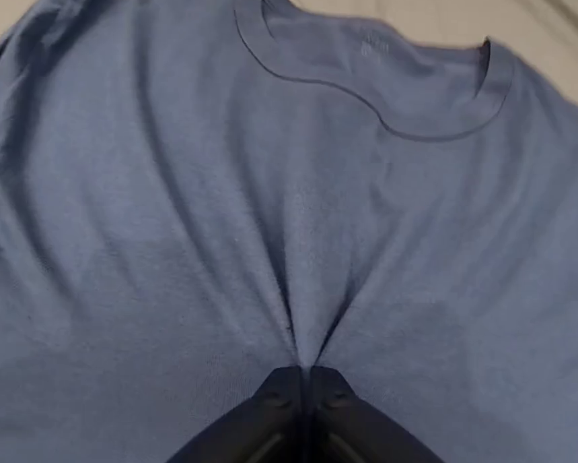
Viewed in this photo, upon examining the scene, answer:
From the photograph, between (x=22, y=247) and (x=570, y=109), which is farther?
(x=570, y=109)

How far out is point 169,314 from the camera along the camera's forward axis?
14.8 centimetres

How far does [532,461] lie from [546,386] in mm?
36

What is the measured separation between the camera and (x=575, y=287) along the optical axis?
16.3 cm

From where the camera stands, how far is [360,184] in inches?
6.96

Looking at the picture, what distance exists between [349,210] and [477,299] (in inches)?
2.83

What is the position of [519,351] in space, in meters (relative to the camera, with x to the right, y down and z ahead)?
(0.104, 0.057, 0.150)

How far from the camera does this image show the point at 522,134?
7.84 inches

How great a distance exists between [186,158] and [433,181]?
12.1 cm

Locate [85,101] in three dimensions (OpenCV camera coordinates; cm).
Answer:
(-11.3, -7.0, 18.4)

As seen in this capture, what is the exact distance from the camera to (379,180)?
0.587ft

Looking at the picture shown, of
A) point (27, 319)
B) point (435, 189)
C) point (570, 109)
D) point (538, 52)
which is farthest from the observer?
point (538, 52)

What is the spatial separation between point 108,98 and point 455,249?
0.634 ft

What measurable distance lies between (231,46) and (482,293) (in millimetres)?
192

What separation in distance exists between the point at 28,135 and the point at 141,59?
78 mm

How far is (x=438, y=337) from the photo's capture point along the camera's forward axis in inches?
6.00

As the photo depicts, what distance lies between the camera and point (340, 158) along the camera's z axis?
181mm

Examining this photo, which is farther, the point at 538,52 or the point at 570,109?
the point at 538,52

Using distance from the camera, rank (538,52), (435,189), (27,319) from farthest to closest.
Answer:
(538,52) → (435,189) → (27,319)

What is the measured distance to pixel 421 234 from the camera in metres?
0.17

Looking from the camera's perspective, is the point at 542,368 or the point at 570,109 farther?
the point at 570,109

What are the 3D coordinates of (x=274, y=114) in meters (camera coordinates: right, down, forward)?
(-0.008, -0.060, 0.189)

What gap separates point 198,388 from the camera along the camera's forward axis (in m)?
0.14
